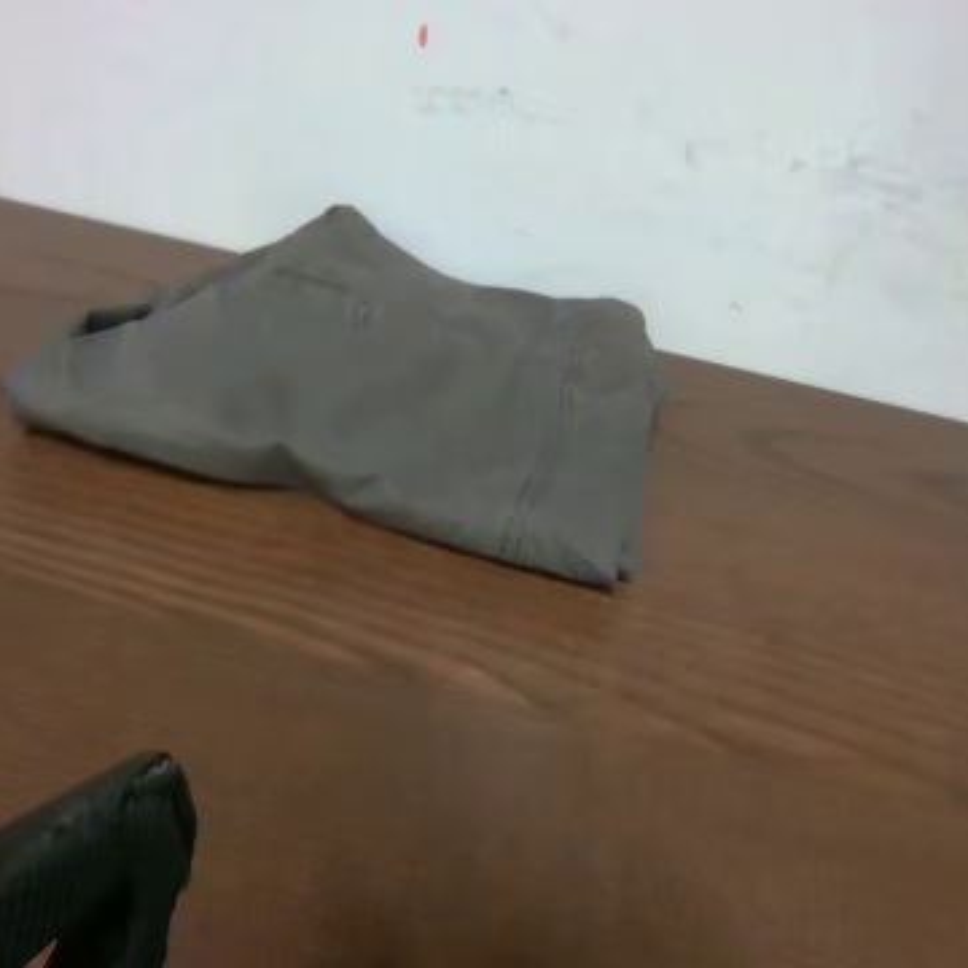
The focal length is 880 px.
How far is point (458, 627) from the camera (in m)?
0.345
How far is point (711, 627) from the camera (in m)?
0.374
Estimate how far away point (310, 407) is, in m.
0.400
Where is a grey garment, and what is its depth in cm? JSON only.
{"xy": [340, 375], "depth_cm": 41.0}
